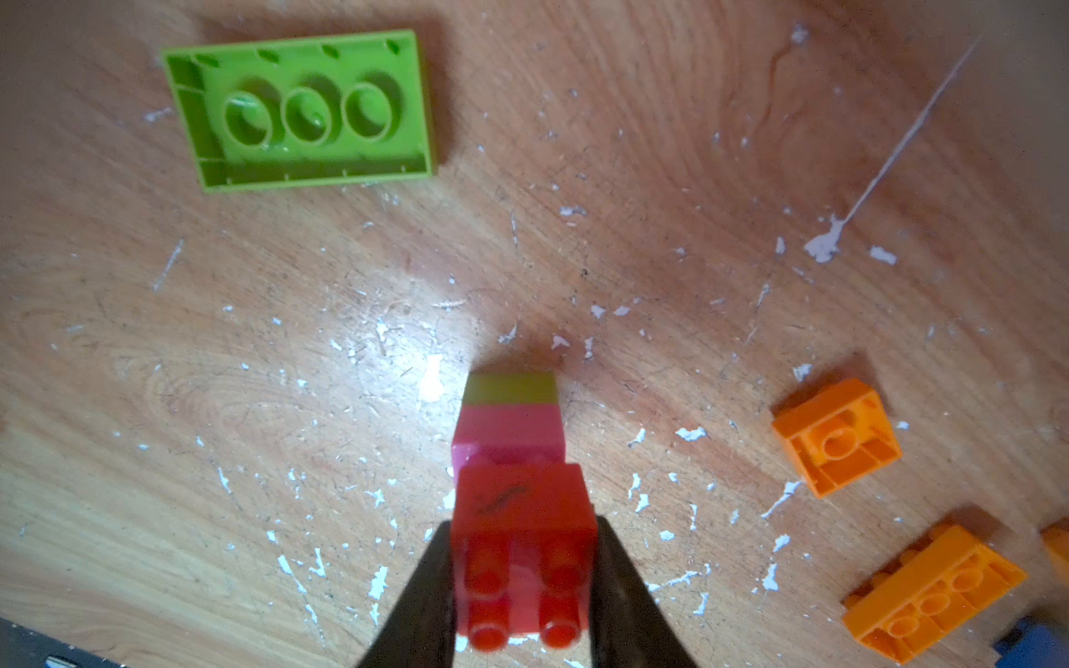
(1) Grasp planning: width of the small red lego brick at 525,522? (Unit: millimetres)
Solution: 30 mm
(2) Estimate how far from the lens the small orange brick at 837,435 is. (Unit: millimetres)
Solution: 132 mm
